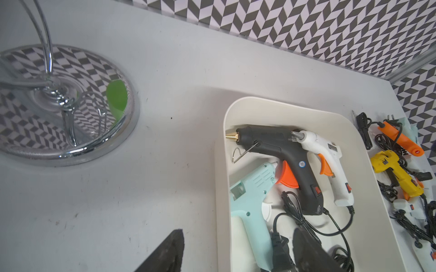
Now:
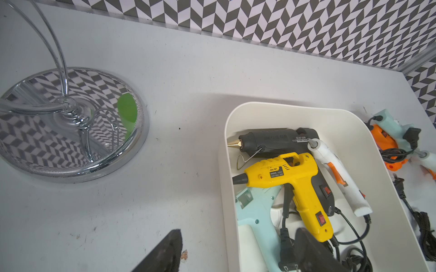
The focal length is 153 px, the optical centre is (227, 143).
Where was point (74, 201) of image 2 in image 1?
[54, 186]
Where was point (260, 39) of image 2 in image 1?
[257, 37]
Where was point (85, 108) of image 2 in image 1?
[71, 88]
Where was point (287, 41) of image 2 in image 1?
[284, 41]
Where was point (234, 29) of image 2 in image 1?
[232, 24]
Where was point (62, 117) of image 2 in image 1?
[44, 96]
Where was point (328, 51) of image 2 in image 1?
[322, 54]
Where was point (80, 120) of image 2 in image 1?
[65, 101]
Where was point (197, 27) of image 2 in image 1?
[194, 18]
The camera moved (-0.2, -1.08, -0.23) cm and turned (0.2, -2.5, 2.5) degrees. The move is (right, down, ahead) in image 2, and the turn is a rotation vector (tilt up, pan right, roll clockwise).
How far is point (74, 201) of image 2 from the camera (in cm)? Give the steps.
Same point in image 1: (54, 186)
Lens distortion: small
Corrected for the turn = (54, 186) rotated by (-0.2, 2.5, -2.5) degrees = (70, 192)
Shift in y = 192 - 201 = -9 px, too small to triangulate
Estimated depth ≈ 17.9 cm
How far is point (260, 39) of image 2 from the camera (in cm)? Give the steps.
Same point in image 1: (257, 37)
Lens distortion: small, but non-square pixels can throw off triangulation
Estimated depth ≈ 44.0 cm
